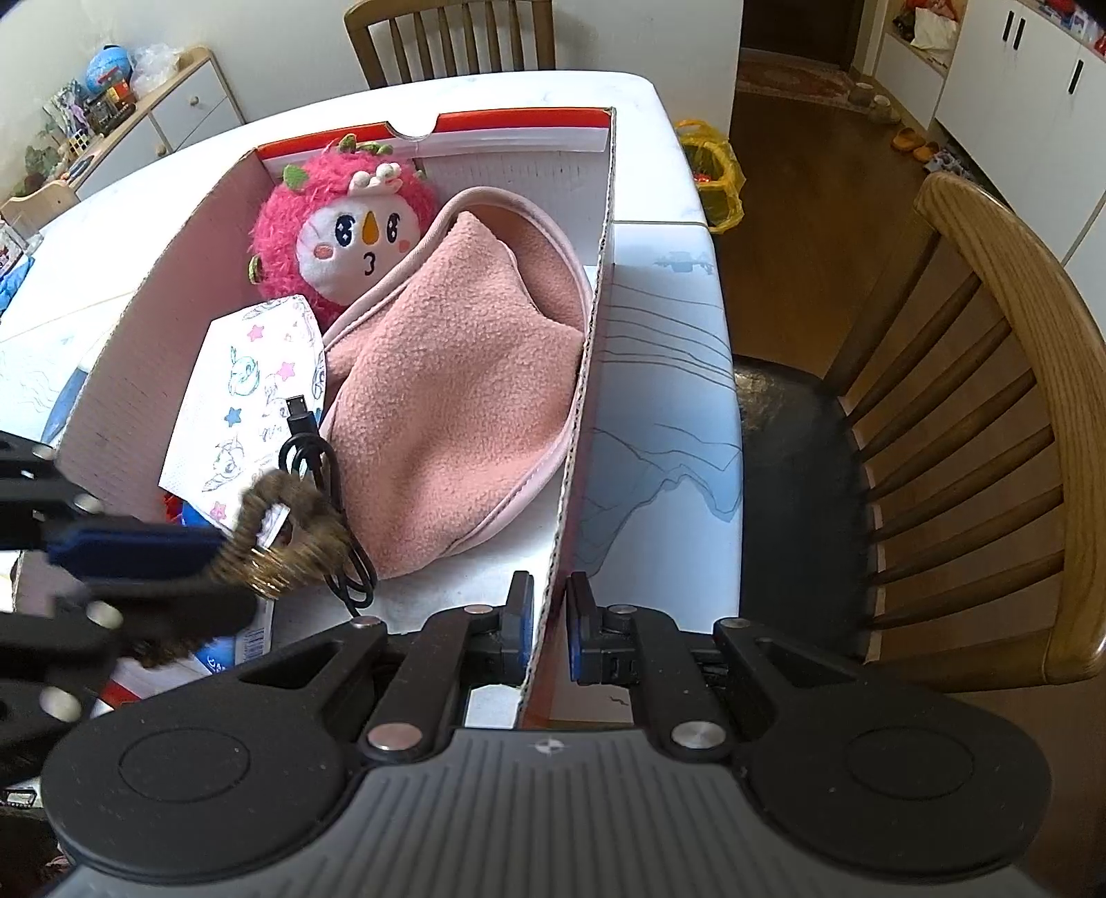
need width of the pink fleece garment near column 455, row 375
(in m) Number only.
Answer: 0.088
Depth reading at the pink fleece garment near column 455, row 375 (m)? Number only.
Answer: 0.182
distance camera the yellow bag
(in m) Number only.
Answer: 1.050
